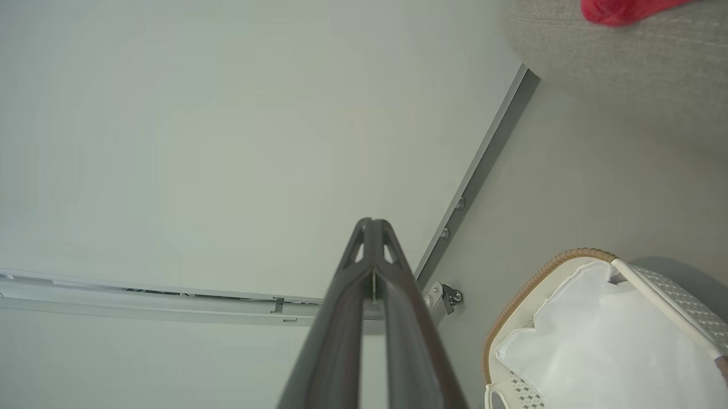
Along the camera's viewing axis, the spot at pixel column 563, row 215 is 20.9 in out.
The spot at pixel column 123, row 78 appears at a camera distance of 19.8 in.
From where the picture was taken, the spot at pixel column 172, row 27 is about 18.7 in away.
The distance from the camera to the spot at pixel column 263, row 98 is 22.4 in.
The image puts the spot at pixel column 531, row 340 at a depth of 17.4 in.
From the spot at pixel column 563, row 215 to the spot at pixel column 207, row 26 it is 29.5 in.
